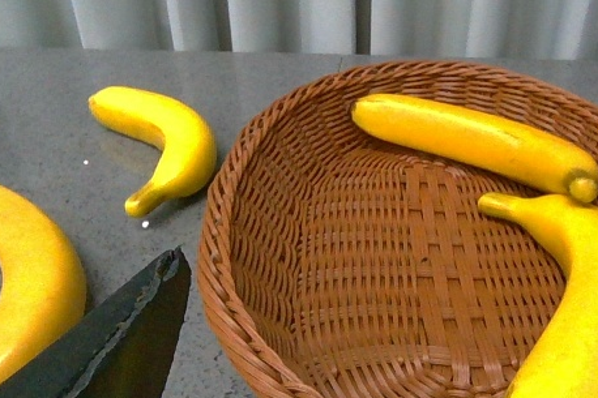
Prompt: Sideways and up-down adjustment to point the claw at the long banana @ (566, 396)? Reply in plain English.
Response: 7.3 cm to the right and 10.3 cm down, roughly.

Prompt: How far ahead of your fingertips is the long banana @ (566, 396), counting only the way the gripper faces? Reply in plain English.
Response: Estimated 4.0 cm.

Prompt: How far forward along the gripper's pointing direction does the apple basket @ (380, 311) sit relative to the gripper's fingertips? Reply in plain English.
Response: That'd be 11.7 cm.

Prompt: quick one: wrist camera frame, up or down for the fingers to point at the apple basket @ (380, 311)
Reply in plain English.
Response: Needs to go down.

